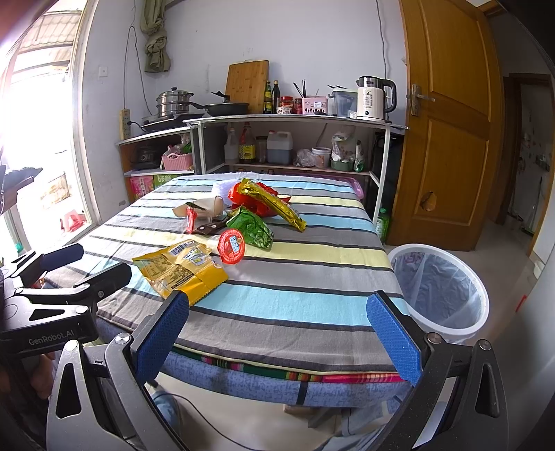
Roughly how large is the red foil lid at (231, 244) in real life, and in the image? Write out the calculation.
True span ≈ 4.7 cm
Opposite edges: (231, 228), (231, 264)
Span in the image = 264 − 228 = 36 px
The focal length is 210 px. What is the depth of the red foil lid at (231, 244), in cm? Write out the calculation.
Distance from the camera = focal length × true span / span in the image = 210 × 4.7 / 36 = 27.4 cm
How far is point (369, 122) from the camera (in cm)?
85.0
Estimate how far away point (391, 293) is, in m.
0.230
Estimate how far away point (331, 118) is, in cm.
89.3
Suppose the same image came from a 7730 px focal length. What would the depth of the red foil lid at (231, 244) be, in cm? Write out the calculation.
Distance from the camera = focal length × true span / span in the image = 7730 × 4.7 / 36 = 1009.2 cm
